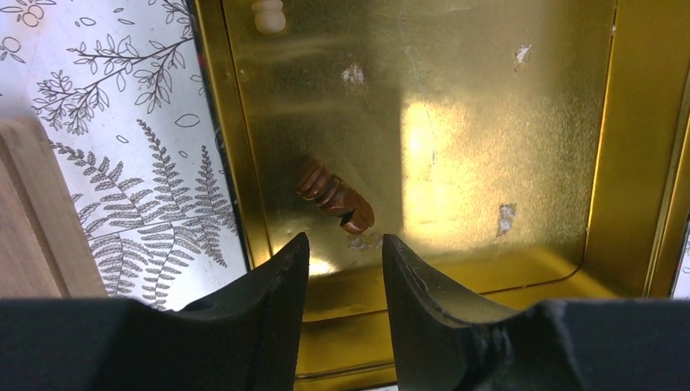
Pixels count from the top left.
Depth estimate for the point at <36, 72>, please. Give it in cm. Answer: 14.0
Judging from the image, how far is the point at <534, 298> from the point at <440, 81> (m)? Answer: 0.126
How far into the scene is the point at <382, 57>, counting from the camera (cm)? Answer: 15.1
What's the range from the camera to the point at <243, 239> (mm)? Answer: 173
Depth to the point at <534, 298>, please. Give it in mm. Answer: 189
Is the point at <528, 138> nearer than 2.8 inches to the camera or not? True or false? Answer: false
